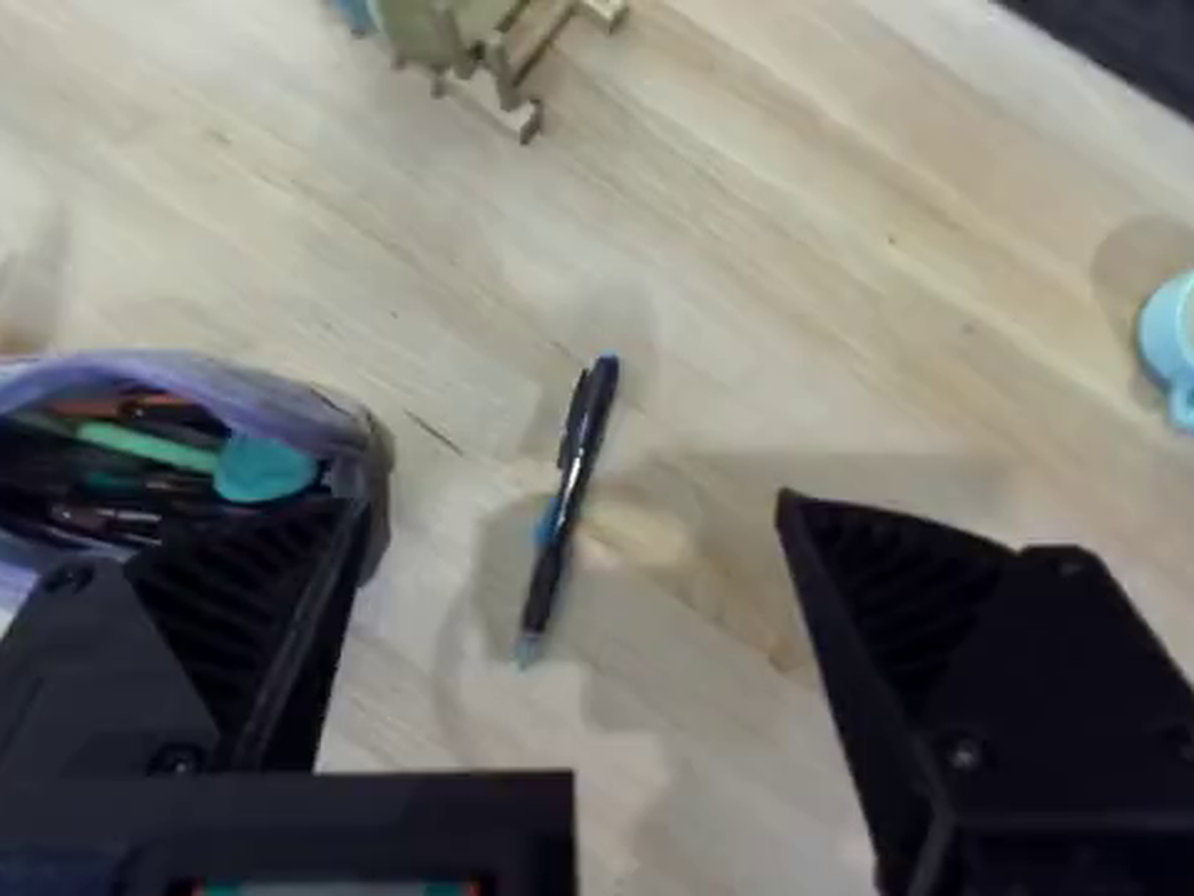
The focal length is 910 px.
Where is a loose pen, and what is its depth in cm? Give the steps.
Pixel: (568, 499)
Opposite edges: (520, 659), (605, 355)
Apparent span = √((605 − 520)² + (659 − 355)²) = 316 px
Physical span ≈ 14.3 cm
Distance = focal length × physical span / apparent span = 910 × 14.3 / 316 = 41.2 cm
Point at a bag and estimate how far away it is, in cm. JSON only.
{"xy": [103, 461], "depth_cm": 39.2}
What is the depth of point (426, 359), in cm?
42.3
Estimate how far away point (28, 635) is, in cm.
13.0
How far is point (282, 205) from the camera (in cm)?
43.1
